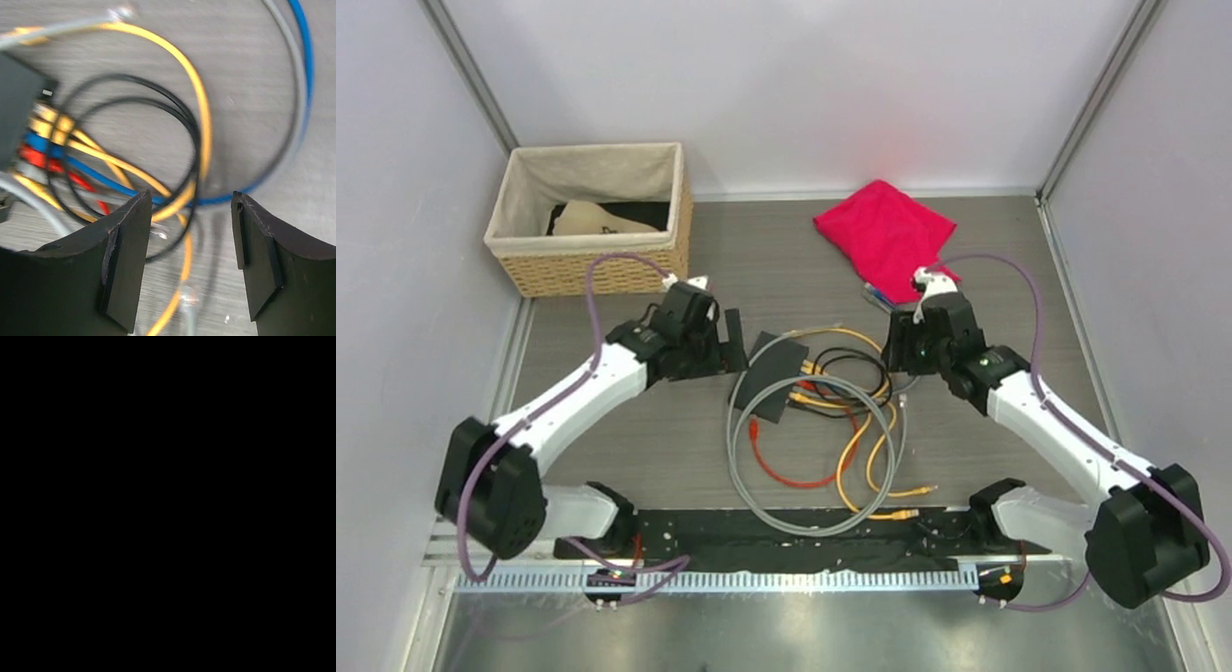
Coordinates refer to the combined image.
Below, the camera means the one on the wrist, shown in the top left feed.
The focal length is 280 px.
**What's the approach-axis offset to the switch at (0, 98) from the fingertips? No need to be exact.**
0.12 m.

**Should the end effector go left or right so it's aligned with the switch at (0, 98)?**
Left.

